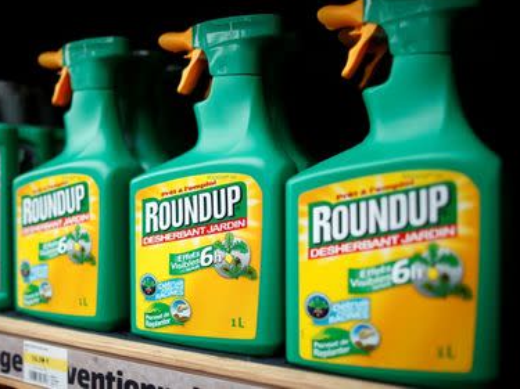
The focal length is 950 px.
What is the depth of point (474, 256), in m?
0.597
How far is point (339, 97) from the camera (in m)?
0.860
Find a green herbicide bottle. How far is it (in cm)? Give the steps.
Location: (214, 206)
Edges: (203, 345), (233, 18)
Apparent size = √((233 - 203)² + (345 - 18)²) = 328 px
Actual size ≈ 24.6 cm
Depth = focal length × actual size / apparent size = 950 × 24.6 / 328 = 71.2 cm
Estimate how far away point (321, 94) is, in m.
0.855
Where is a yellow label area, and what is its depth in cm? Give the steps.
Location: (390, 272)
Edges: (375, 366), (406, 170)
Apparent size = √((406 - 375)² + (366 - 170)²) = 198 px
Actual size ≈ 12.9 cm
Depth = focal length × actual size / apparent size = 950 × 12.9 / 198 = 61.9 cm
